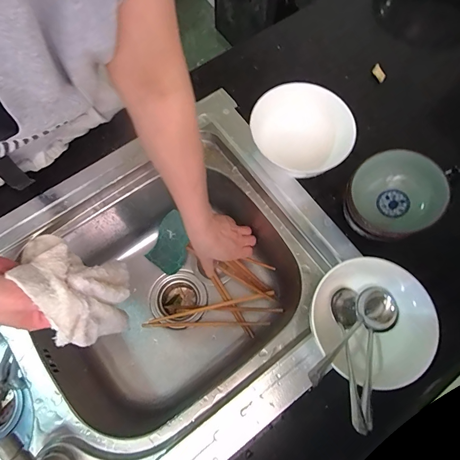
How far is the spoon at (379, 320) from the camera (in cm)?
40.0
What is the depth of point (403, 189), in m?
0.406
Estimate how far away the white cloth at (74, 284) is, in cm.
43.0
